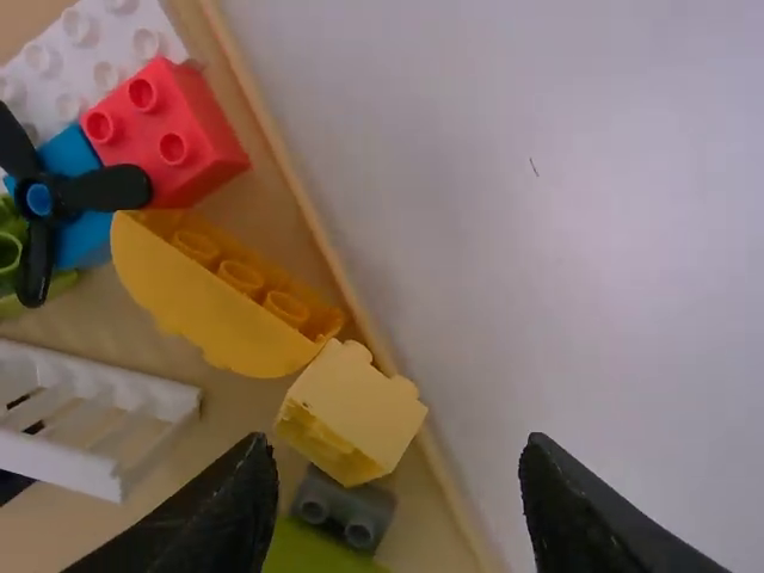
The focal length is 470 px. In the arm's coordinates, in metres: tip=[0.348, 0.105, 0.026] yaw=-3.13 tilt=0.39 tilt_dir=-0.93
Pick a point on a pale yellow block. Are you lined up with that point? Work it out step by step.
Pale yellow block: pixel (356, 412)
Spot straight below the gripper: (420, 407)
Offset right in the picture ≈ -0.015 m
Offset up in the picture ≈ 0.000 m
Picture right, in the arm's axes = (cos(yaw), sin(yaw)) = (cos(-3.13), sin(-3.13)) = (-1.000, -0.012)
Picture up, in the arm's axes = (-sin(yaw), cos(yaw)) = (0.012, -1.000)
Move = offset right × picture right + offset up × picture up = -0.015 × (-1.000, -0.012) + 0.000 × (0.012, -1.000) = (0.015, 0.000) m
Target = tip + move = (0.348, 0.105) + (0.015, 0.000) = (0.363, 0.105) m
Distance to move = √(0.015² + 0.000²) = 0.015 m
Lined up (within 0.02 m)? 0.015 < 0.02, so yes
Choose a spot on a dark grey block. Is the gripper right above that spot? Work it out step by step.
Dark grey block: pixel (343, 507)
Spot straight below the gripper: (420, 407)
Offset right in the picture ≈ -0.026 m
Offset up in the picture ≈ -0.039 m
Picture right, in the arm's axes = (cos(yaw), sin(yaw)) = (cos(-3.13), sin(-3.13)) = (-1.000, -0.012)
Picture up, in the arm's axes = (-sin(yaw), cos(yaw)) = (0.012, -1.000)
Move = offset right × picture right + offset up × picture up = -0.026 × (-1.000, -0.012) + (-0.039) × (0.012, -1.000) = (0.026, 0.039) m
Target = tip + move = (0.348, 0.105) + (0.026, 0.039) = (0.374, 0.144) m
Distance to move = √(0.026² + 0.039²) = 0.047 m
Lined up (within 0.02 m)? 0.047 ≥ 0.02, so no
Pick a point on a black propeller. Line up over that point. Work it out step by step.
Black propeller: pixel (90, 192)
Spot straight below the gripper: (420, 407)
Offset right in the picture ≈ -0.090 m
Offset up in the picture ≈ 0.057 m
Picture right, in the arm's axes = (cos(yaw), sin(yaw)) = (cos(-3.13), sin(-3.13)) = (-1.000, -0.012)
Picture up, in the arm's axes = (-sin(yaw), cos(yaw)) = (0.012, -1.000)
Move = offset right × picture right + offset up × picture up = -0.090 × (-1.000, -0.012) + 0.057 × (0.012, -1.000) = (0.091, -0.056) m
Target = tip + move = (0.348, 0.105) + (0.091, -0.056) = (0.439, 0.049) m
Distance to move = √(0.091² + (-0.056)²) = 0.107 m
Lined up to begin with (within 0.02 m)? 0.107 ≥ 0.02, so no
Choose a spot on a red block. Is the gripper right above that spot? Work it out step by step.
Red block: pixel (168, 133)
Spot straight below the gripper: (420, 407)
Offset right in the picture ≈ -0.067 m
Offset up in the picture ≈ 0.072 m
Picture right, in the arm's axes = (cos(yaw), sin(yaw)) = (cos(-3.13), sin(-3.13)) = (-1.000, -0.012)
Picture up, in the arm's axes = (-sin(yaw), cos(yaw)) = (0.012, -1.000)
Move = offset right × picture right + offset up × picture up = -0.067 × (-1.000, -0.012) + 0.072 × (0.012, -1.000) = (0.068, -0.071) m
Target = tip + move = (0.348, 0.105) + (0.068, -0.071) = (0.416, 0.034) m
Distance to move = √(0.068² + (-0.071)²) = 0.098 m
Lined up (within 0.02 m)? 0.098 ≥ 0.02, so no
